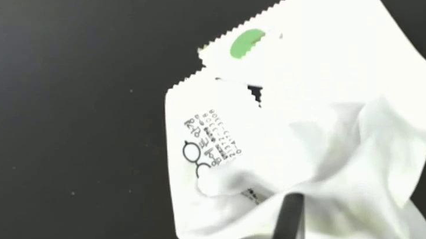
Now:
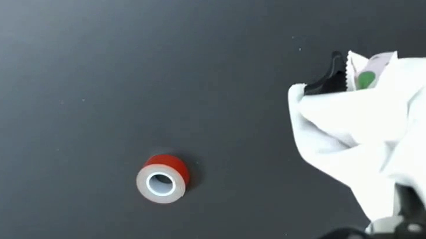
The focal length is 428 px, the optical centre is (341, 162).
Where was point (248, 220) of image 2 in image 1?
out of view
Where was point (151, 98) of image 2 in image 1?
out of view
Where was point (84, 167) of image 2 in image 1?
out of view
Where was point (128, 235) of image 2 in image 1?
out of view
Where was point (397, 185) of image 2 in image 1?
moved
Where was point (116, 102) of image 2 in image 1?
out of view
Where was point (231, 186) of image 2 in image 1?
out of view
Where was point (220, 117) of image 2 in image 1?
out of view
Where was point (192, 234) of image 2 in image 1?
out of view
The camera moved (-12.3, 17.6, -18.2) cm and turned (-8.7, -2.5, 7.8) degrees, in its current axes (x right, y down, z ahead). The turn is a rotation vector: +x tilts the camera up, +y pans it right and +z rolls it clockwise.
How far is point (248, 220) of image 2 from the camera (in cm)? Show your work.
Match in image 1: out of view, so can't triangulate
Estimated depth: about 54.6 cm
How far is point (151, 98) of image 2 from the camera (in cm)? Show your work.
Match in image 1: out of view, so can't triangulate
Estimated depth: about 45.7 cm
